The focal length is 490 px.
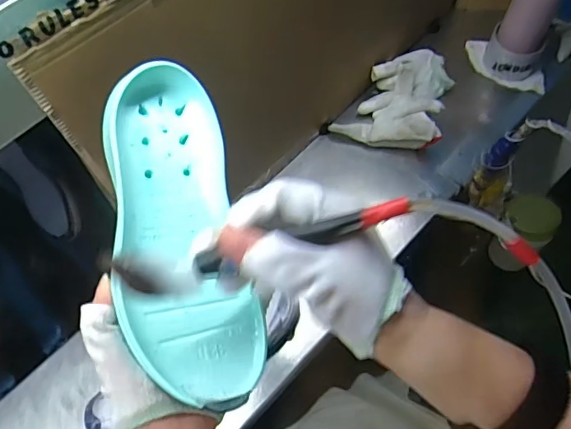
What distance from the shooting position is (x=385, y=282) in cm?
26.2

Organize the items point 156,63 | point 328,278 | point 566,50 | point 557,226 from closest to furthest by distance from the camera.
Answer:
point 328,278 < point 156,63 < point 557,226 < point 566,50

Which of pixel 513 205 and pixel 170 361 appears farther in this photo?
pixel 513 205

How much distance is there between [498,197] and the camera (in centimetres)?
71.3

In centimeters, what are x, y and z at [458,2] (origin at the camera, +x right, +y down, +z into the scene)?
(29.9, -36.5, 84.5)

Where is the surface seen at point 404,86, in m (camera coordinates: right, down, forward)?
(0.180, -0.194, 0.742)

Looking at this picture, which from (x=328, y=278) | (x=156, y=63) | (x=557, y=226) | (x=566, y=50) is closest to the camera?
(x=328, y=278)

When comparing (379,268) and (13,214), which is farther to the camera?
(13,214)

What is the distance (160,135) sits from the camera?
34.2 cm

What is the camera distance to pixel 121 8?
363 mm

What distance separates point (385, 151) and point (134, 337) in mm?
515

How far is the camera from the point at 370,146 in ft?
2.379

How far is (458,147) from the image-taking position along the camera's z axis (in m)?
0.729

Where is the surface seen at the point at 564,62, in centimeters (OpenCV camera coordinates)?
(45.0, -24.5, 78.7)

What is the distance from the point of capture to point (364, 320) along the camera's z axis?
0.847 feet

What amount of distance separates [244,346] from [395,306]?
10.8cm

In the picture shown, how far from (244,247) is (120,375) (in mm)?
117

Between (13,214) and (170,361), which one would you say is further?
(13,214)

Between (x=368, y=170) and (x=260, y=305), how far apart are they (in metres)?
0.425

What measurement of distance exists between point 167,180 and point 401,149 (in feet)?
1.567

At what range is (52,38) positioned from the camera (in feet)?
1.124

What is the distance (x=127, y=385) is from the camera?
29.3 centimetres

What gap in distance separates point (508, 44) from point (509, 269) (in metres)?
0.350
